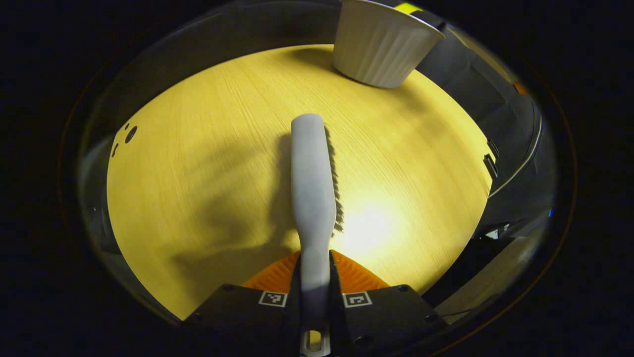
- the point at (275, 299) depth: 6.3 centimeters
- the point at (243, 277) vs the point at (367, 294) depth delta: 7.0 centimeters
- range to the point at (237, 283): 13.3 centimeters
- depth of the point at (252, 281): 8.0 centimeters
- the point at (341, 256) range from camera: 12.0 centimeters
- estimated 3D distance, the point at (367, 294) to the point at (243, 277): 14.2 centimeters
